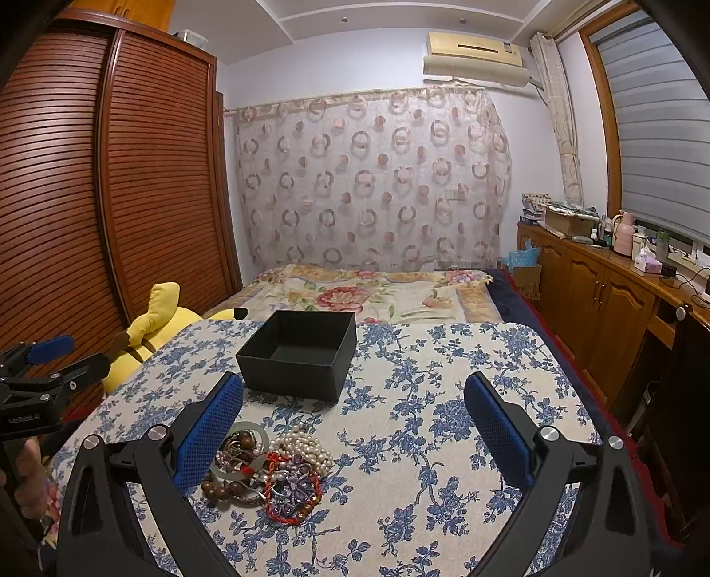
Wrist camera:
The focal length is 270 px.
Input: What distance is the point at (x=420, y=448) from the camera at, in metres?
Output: 0.238
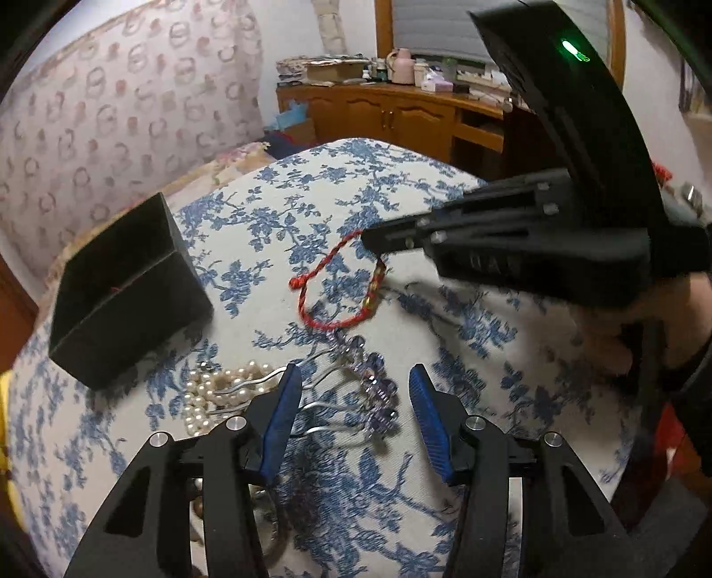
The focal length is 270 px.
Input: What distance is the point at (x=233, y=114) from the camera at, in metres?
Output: 1.534
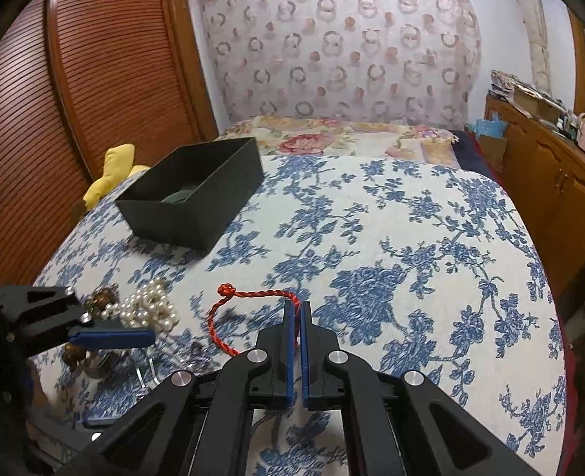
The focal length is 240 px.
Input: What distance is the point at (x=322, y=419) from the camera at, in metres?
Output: 0.102
